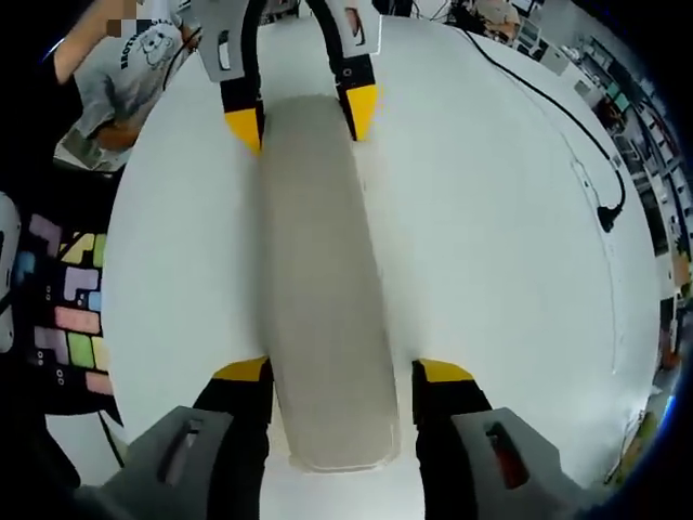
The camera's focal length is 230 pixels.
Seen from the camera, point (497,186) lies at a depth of 14.7 cm.
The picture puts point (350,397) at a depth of 8.3 cm.
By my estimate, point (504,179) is 15.0 cm from the camera.
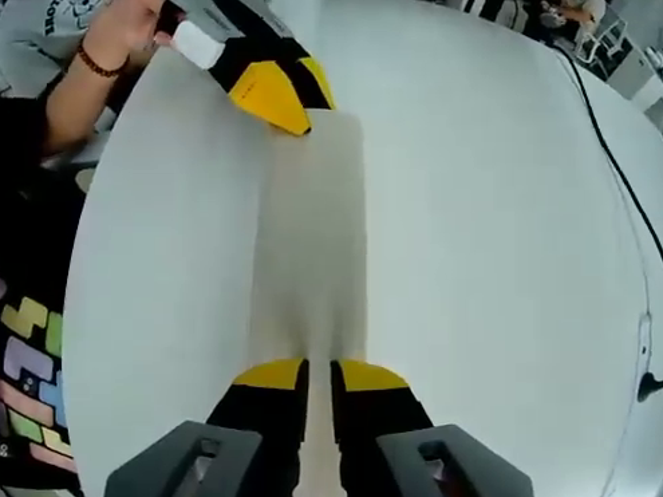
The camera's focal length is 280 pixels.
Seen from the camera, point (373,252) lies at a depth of 16.8 cm.
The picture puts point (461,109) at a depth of 20.6 cm.
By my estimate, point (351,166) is 14.4 cm from the camera.
